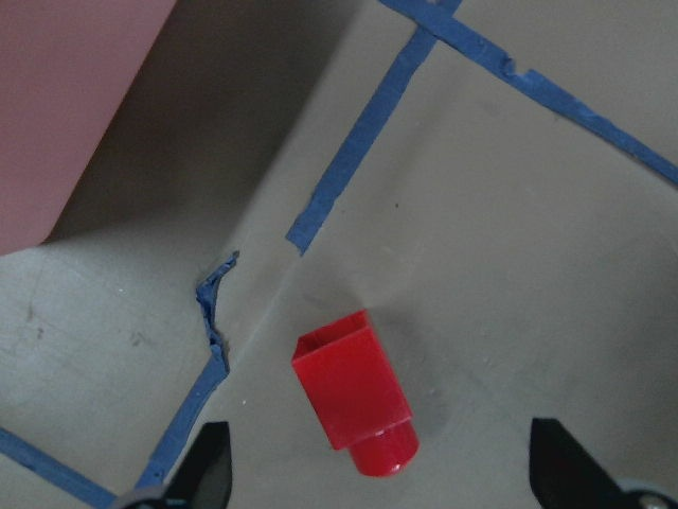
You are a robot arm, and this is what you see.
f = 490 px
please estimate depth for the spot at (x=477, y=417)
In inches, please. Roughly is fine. About 8 inches from the camera.
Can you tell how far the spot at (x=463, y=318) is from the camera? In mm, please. The spot at (x=463, y=318) sits about 204 millimetres away.
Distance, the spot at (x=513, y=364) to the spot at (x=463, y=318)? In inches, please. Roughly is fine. They're about 1 inch apart.
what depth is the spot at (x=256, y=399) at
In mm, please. I'd estimate 206 millimetres.
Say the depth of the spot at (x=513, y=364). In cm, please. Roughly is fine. The spot at (x=513, y=364) sits about 21 centimetres away.
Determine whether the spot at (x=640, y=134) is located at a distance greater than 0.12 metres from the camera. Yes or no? Yes
